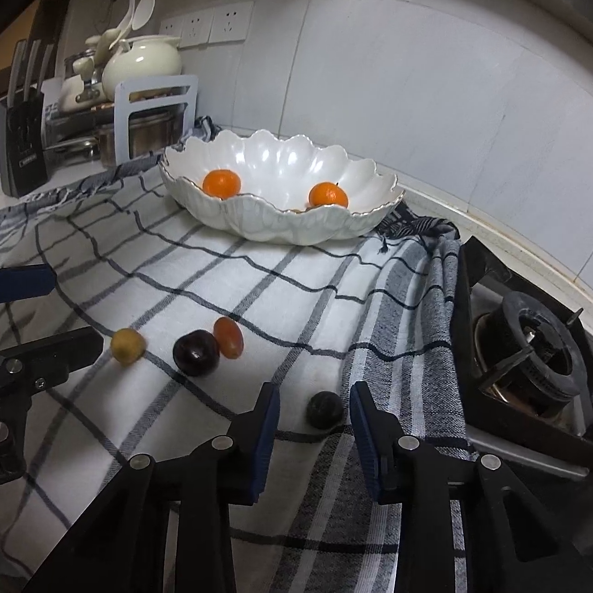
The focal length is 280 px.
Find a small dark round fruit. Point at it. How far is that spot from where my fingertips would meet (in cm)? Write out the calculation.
Where the fingertips would meet: pixel (316, 391), depth ≈ 12.9 cm
Small dark round fruit: pixel (324, 409), depth ≈ 14.9 cm
Ahead = object depth - fingertip depth = 14.9 - 12.9 = 2.0 cm
Right of the fingertips ≈ 0.4 cm
Down from the fingertips ≈ 1.7 cm
Straight-line distance = √(ahead² + right² + down²) = √(2.0² + 0.4² + 1.7²) = 2.7 cm
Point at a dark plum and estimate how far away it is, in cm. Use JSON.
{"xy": [196, 353], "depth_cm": 15.0}
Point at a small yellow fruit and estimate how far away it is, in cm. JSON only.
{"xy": [127, 345], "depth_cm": 14.6}
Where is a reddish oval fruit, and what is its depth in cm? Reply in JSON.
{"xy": [228, 337], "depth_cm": 17.2}
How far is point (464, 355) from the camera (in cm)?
15.7
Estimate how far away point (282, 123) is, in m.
0.408
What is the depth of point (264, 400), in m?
0.103
